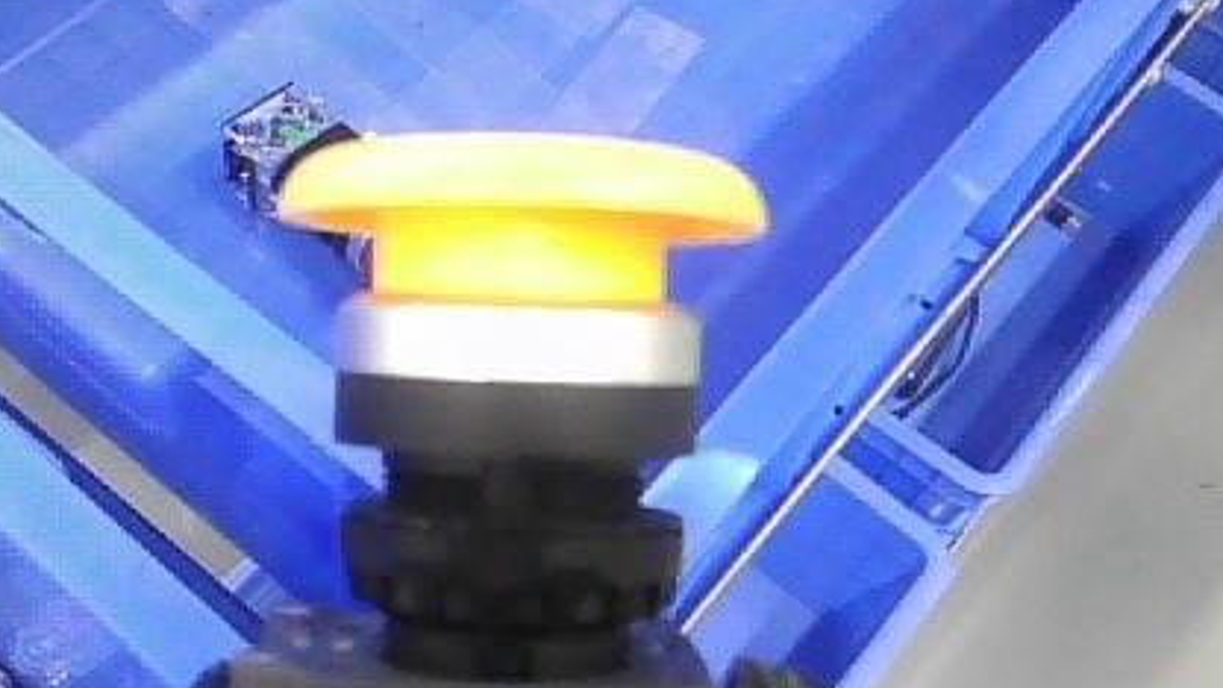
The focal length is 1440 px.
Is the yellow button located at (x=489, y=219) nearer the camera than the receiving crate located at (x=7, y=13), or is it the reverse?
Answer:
The yellow button.
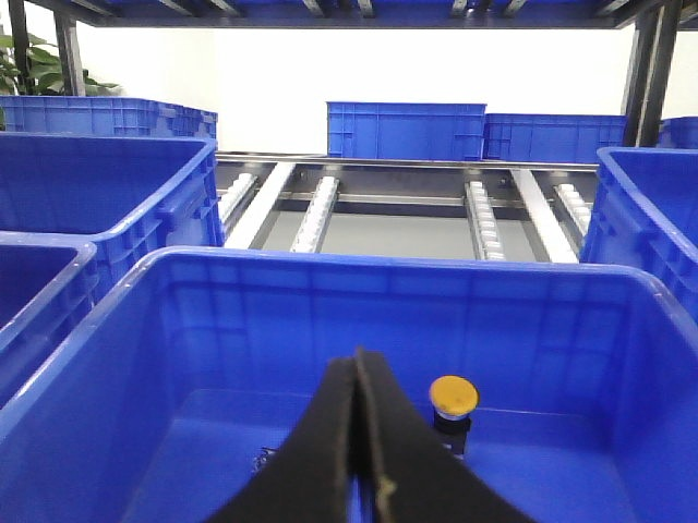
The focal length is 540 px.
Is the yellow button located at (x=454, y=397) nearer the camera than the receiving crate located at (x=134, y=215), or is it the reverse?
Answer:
The yellow button.
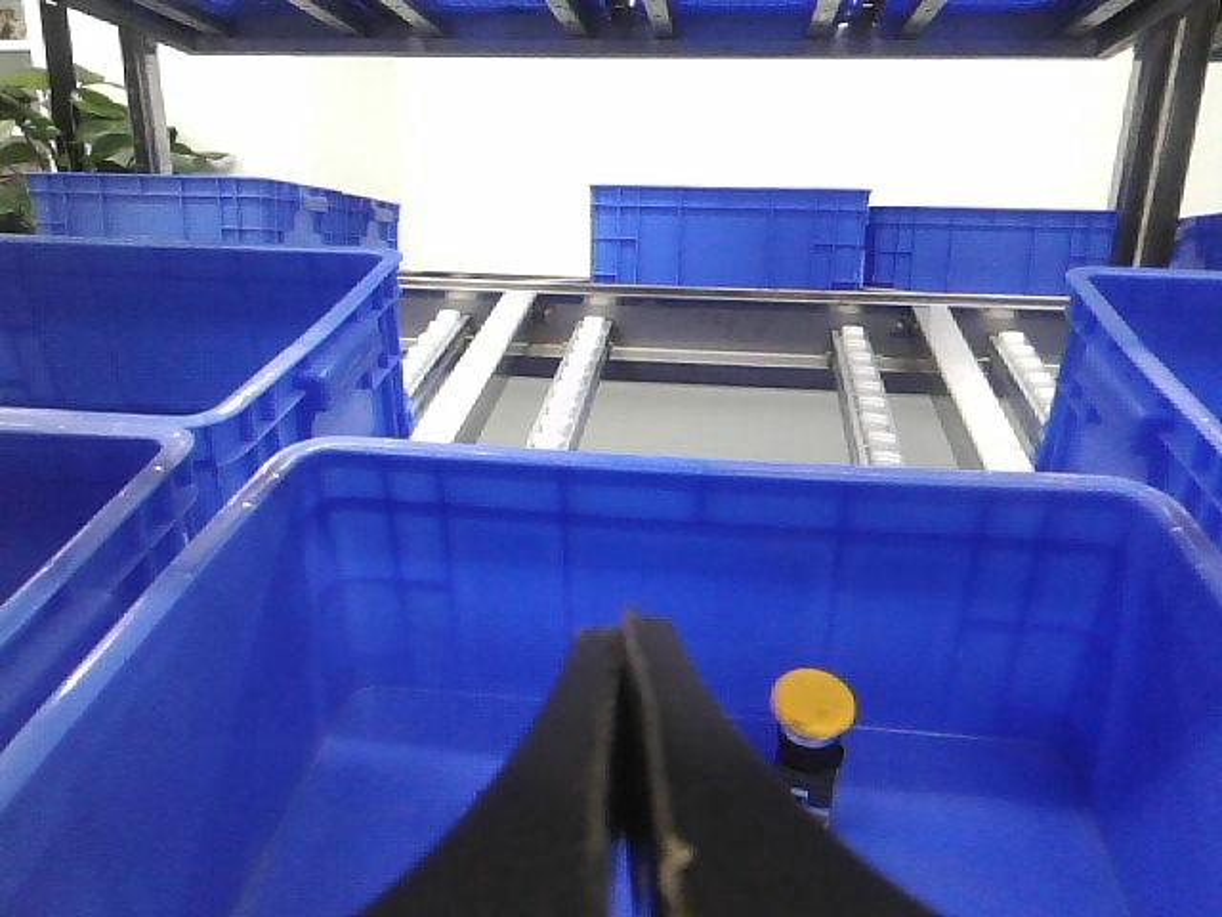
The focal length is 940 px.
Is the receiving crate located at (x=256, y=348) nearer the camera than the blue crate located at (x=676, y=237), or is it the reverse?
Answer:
The receiving crate.
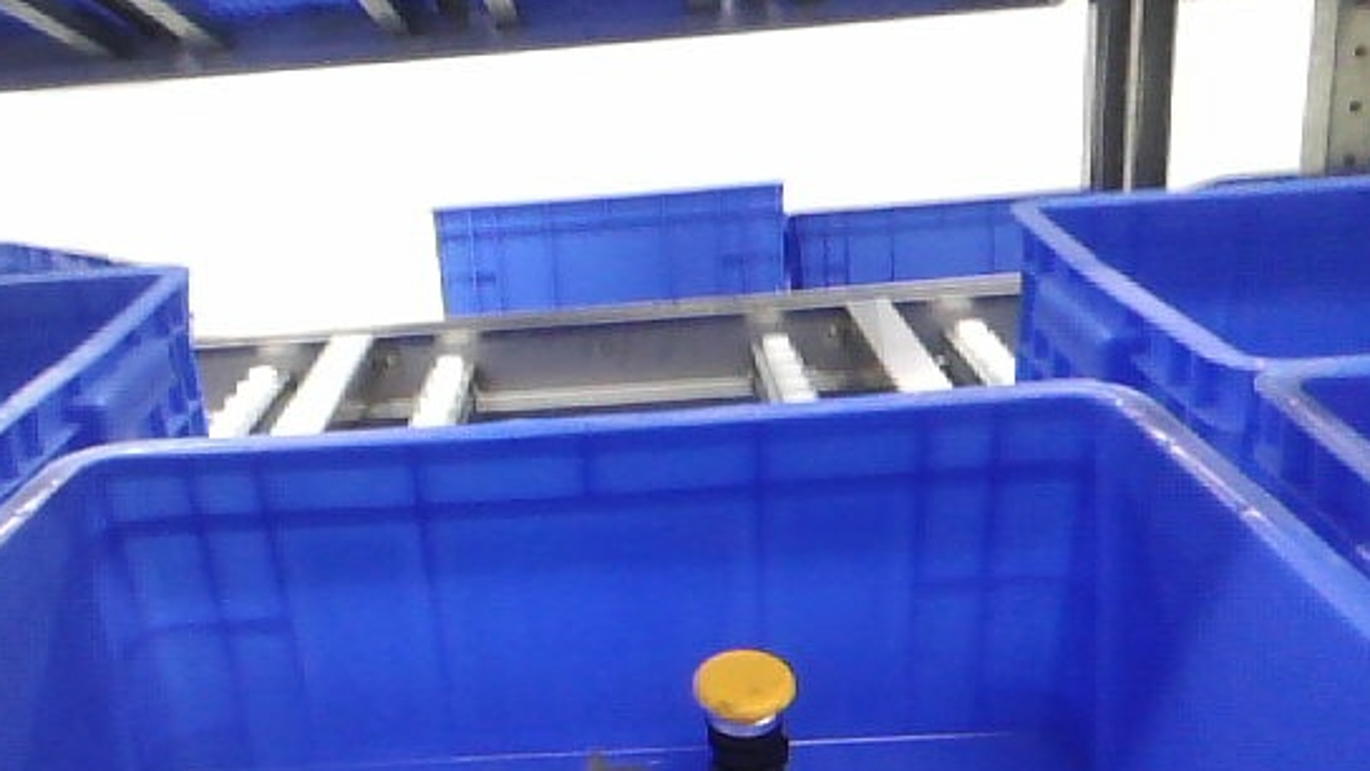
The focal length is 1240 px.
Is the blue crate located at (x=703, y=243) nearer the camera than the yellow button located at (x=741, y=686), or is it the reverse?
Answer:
The yellow button.
